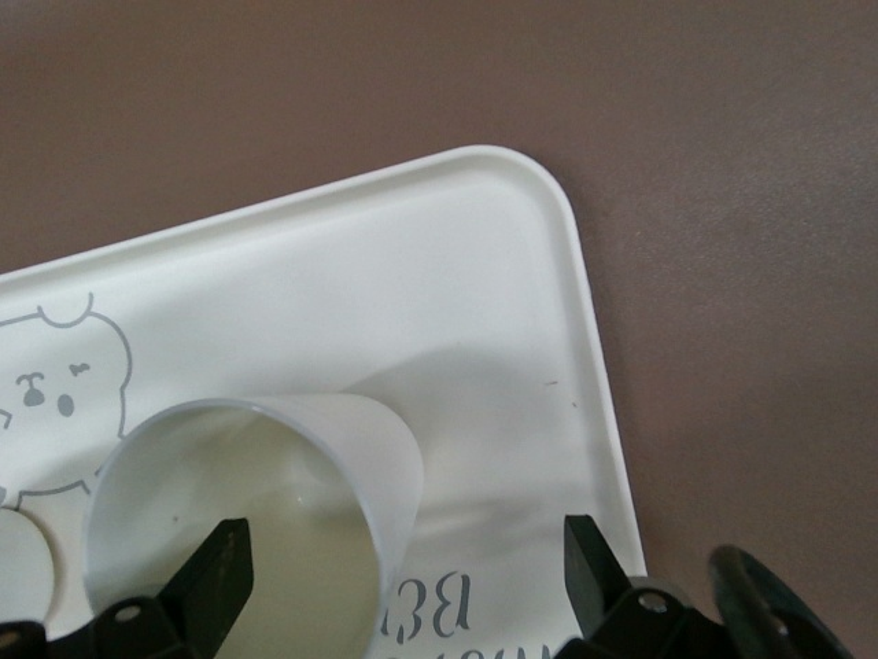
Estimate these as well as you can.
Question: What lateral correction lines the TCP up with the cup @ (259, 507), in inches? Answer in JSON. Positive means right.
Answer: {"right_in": -2.0}

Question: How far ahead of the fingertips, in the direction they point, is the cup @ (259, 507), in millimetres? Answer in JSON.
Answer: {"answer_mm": 18}

